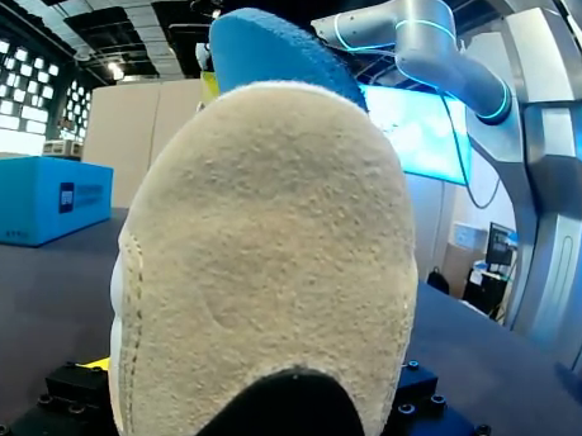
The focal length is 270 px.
Input: I'm trying to figure out if point x=70, y=252 or point x=415, y=337 is closer to the camera. Which? Reply in plain English.
Output: That would be point x=415, y=337.
Input: If you stretched a string from point x=24, y=140 straight to point x=415, y=337, how long would it be? Reply in plain English.
Output: Just about 6.59 meters.
Input: Could you check which is nearer to the camera, point x=24, y=140 or point x=152, y=143? Reply in plain English.
Output: Point x=152, y=143 is closer.
Input: Where along the depth axis is point x=436, y=402, counting from the camera? Reply in plain English.
Output: The depth is 0.06 meters.
Input: Range to point x=445, y=231? Reply in plain English.
Output: It's roughly 2.60 meters from the lens.
Input: Not the pixel distance, the real one: how far is point x=436, y=402 from point x=70, y=252? Reply in plain English.
Output: Somewhere around 0.41 meters.
Input: What is the distance between the camera and point x=114, y=98? Reply in plain English.
Output: The camera is 2.04 meters from point x=114, y=98.
Input: How far off is point x=114, y=98 from point x=445, y=231? Reply in plain English.
Output: Estimated: 3.67 meters.
